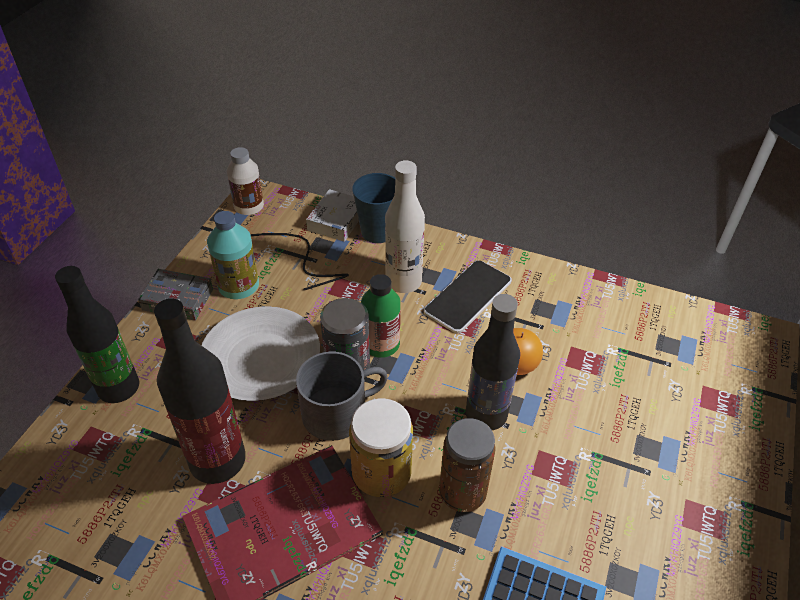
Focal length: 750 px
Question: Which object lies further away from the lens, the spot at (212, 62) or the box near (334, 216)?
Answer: The spot at (212, 62).

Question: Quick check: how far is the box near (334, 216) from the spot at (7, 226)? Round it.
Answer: 126 centimetres.

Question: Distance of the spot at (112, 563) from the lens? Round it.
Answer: 91 centimetres.

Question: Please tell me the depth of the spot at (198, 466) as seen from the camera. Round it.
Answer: 95 centimetres.

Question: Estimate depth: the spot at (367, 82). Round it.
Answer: 286 centimetres.

